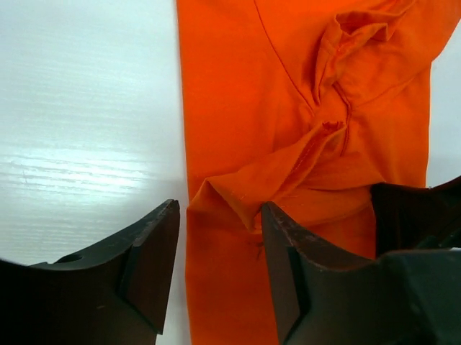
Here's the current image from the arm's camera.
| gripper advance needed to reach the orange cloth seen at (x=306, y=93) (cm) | 11.3 |
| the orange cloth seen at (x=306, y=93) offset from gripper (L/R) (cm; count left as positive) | -6.6 |
